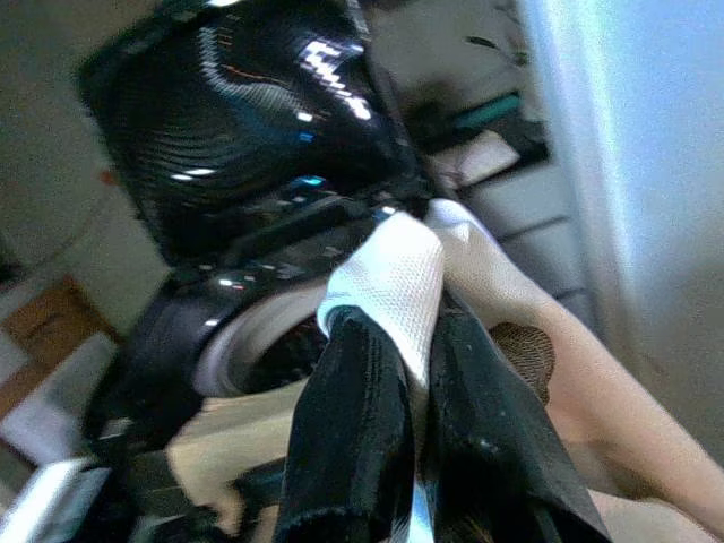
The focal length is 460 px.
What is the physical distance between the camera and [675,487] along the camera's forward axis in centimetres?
10.2

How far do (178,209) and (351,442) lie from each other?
2.599 ft

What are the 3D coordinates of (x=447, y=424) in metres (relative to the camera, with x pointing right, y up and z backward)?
(0.012, -0.022, -0.062)

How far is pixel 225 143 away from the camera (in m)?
0.730

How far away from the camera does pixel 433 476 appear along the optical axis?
0.217 feet

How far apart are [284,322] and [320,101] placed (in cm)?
48.5

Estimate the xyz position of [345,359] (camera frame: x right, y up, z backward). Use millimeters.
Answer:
(-2, -14, -69)

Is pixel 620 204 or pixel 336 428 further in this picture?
pixel 620 204

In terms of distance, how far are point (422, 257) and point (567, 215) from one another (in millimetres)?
298

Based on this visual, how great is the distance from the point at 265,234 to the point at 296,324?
251 mm

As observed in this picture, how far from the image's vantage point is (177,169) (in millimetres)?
748

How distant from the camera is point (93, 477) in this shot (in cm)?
18.6

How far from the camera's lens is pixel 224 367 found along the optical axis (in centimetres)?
86.0

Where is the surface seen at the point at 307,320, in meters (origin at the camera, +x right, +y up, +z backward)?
(-0.112, -0.123, -1.008)

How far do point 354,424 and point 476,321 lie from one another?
0.028m

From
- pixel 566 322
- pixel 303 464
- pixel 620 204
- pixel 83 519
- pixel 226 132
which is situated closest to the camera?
pixel 303 464

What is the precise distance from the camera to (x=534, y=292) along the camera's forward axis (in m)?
0.111

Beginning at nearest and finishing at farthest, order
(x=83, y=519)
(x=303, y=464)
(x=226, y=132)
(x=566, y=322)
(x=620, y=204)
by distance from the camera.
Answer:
(x=303, y=464) → (x=566, y=322) → (x=83, y=519) → (x=620, y=204) → (x=226, y=132)

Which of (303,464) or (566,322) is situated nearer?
(303,464)

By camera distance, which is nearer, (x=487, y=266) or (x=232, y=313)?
(x=487, y=266)

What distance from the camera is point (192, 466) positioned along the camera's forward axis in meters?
0.529

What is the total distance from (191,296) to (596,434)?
0.846 meters

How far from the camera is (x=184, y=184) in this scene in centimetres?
76.0
